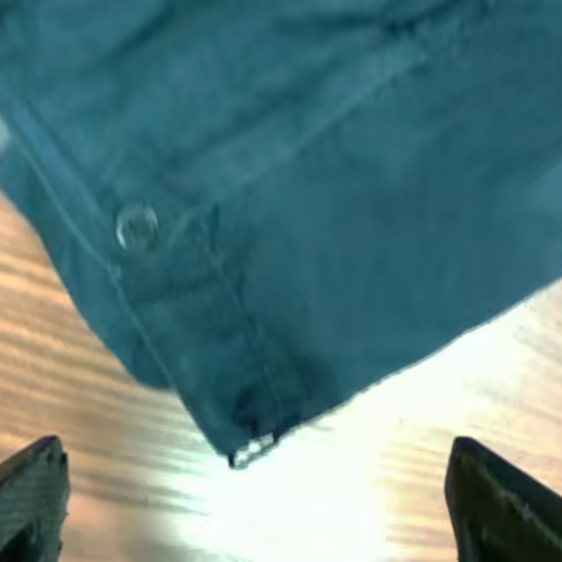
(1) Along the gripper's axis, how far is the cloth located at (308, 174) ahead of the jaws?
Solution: Approximately 155 millimetres.
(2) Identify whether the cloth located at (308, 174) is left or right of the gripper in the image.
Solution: Right.
